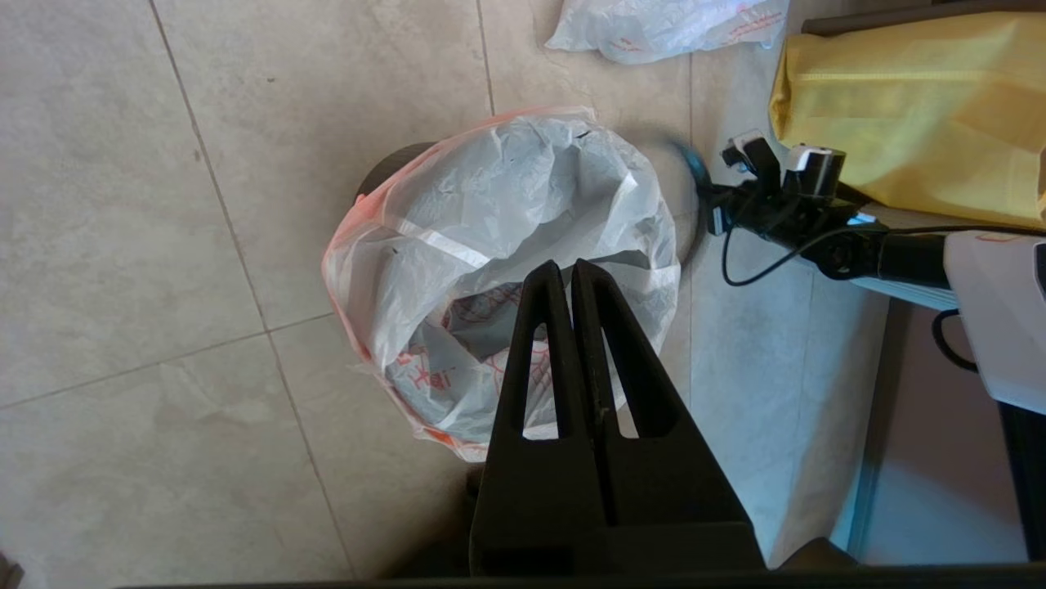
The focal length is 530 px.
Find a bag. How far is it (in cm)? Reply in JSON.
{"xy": [528, 193], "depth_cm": 37.8}
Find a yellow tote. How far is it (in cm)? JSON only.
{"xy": [917, 95], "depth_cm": 64.9}
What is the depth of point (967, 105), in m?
0.614
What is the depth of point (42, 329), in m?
0.497
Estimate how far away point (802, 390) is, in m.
1.083
